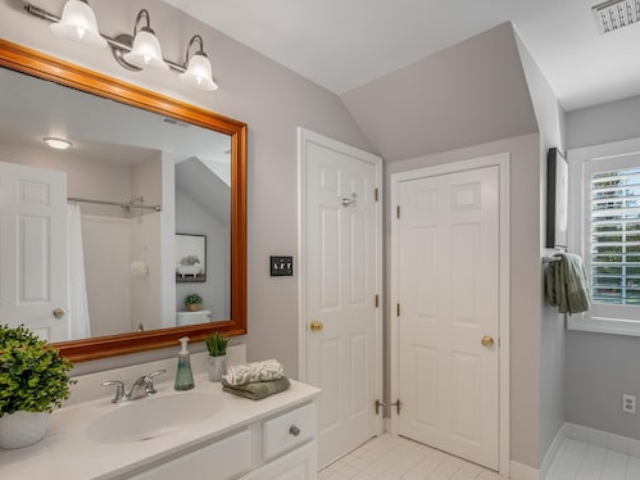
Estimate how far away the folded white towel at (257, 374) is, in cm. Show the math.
Edges: (223, 378), (283, 368)
True size ≈ 25.1 cm
Size in the image = sqrt((283 - 223)^2 + (378 - 368)^2) = 61 px
Focal length ≈ 360 px
Depth = focal length * true size / size in the image = 360 * 25.1 / 61 = 148.1 cm
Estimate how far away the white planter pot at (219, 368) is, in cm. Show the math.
Edges: (217, 355), (217, 382)
True size ≈ 11.8 cm
Size in the image = 382 - 355 = 27 px
Depth = focal length * true size / size in the image = 360 * 11.8 / 27 = 157.3 cm
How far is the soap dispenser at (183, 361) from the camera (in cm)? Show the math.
Edges: (184, 336), (184, 391)
True size ≈ 22.5 cm
Size in the image = 391 - 336 = 55 px
Depth = focal length * true size / size in the image = 360 * 22.5 / 55 = 147.3 cm
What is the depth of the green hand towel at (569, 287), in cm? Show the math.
Edges: (565, 252), (565, 314)
True size ≈ 36.9 cm
Size in the image = 314 - 252 = 62 px
Depth = focal length * true size / size in the image = 360 * 36.9 / 62 = 214.3 cm
